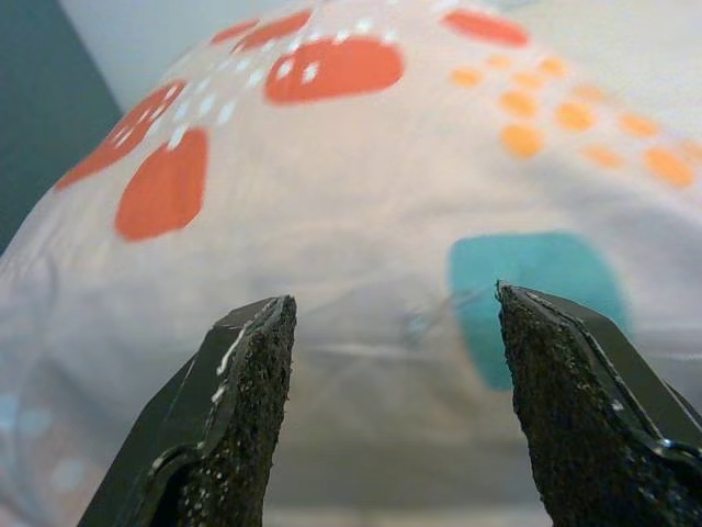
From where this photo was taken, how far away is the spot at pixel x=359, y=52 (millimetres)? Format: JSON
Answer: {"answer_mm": 214}
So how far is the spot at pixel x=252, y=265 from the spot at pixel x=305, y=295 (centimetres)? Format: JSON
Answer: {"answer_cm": 2.2}
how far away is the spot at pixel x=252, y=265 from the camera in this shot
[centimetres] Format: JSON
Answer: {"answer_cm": 15.9}
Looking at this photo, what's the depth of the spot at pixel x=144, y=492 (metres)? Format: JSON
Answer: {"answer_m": 0.056}
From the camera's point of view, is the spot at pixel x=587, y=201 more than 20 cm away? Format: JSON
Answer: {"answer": false}
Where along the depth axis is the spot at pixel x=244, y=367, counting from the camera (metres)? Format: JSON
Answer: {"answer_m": 0.073}
